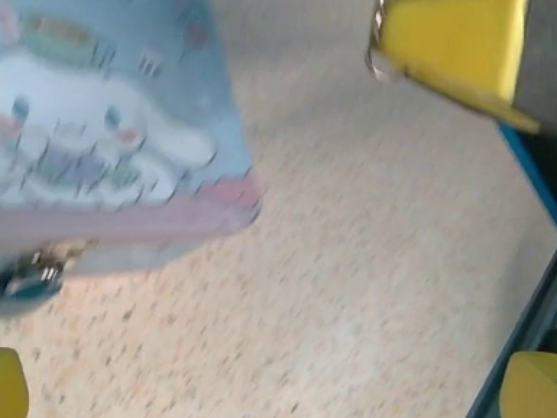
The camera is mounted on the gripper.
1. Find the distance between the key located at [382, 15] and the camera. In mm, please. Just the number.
158
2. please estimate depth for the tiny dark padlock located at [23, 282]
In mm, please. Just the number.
209
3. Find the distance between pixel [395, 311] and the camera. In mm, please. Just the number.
411
